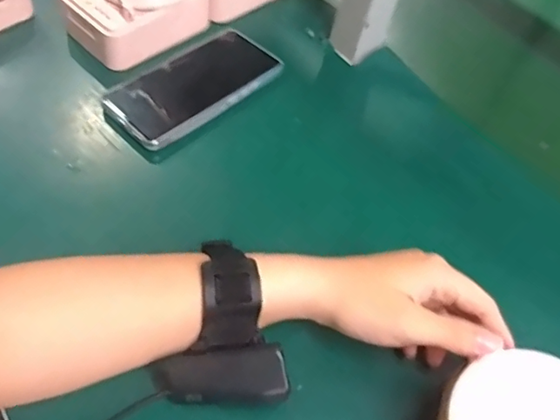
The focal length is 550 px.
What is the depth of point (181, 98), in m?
0.498
